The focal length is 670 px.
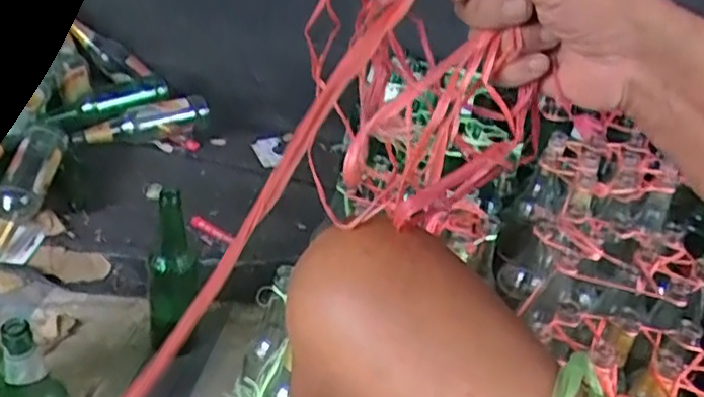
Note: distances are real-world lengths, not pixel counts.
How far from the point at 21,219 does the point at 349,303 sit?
1.052 meters

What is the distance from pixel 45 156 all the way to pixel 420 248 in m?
1.124

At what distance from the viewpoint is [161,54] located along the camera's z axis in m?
1.758

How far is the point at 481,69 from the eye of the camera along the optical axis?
0.417m

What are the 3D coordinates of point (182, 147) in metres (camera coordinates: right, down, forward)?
(-0.406, -0.123, 1.615)

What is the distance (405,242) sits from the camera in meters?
0.397

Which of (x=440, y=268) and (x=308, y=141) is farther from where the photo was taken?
(x=440, y=268)

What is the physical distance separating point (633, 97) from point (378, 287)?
18.0 cm

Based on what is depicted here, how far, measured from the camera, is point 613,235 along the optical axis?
98.7 centimetres

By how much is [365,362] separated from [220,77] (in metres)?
1.452

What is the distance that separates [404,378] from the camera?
366 millimetres

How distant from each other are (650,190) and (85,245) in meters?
0.996

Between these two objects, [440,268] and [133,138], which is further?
[133,138]

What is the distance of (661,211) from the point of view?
1.129 metres

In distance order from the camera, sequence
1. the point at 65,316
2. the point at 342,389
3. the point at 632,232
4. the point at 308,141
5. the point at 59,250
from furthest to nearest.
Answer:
the point at 59,250, the point at 65,316, the point at 632,232, the point at 342,389, the point at 308,141

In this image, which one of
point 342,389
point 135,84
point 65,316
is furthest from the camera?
point 135,84

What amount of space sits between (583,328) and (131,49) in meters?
1.392

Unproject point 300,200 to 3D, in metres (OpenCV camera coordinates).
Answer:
(-0.106, 0.003, 1.386)

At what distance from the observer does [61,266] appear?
1.195 meters

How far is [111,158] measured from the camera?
4.790 ft

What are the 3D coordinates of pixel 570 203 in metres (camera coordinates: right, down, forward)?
(0.329, 0.007, 1.007)

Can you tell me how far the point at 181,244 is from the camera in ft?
3.081

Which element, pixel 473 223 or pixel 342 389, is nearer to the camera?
pixel 342 389
